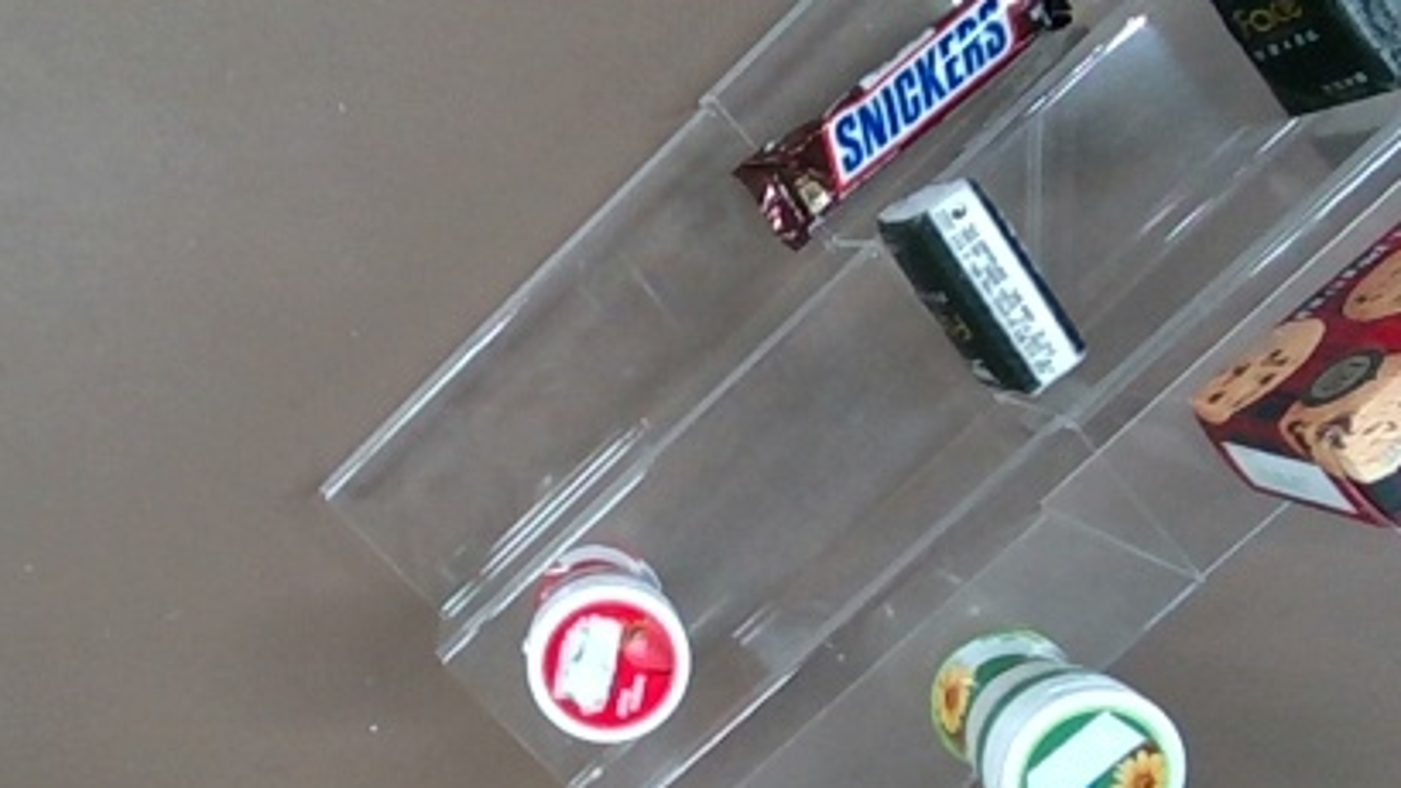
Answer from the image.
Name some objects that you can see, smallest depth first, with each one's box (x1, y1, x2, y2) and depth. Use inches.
1. chocolate bar: [877, 182, 1086, 394]; 15.8 in
2. white red cup: [524, 545, 692, 743]; 16.1 in

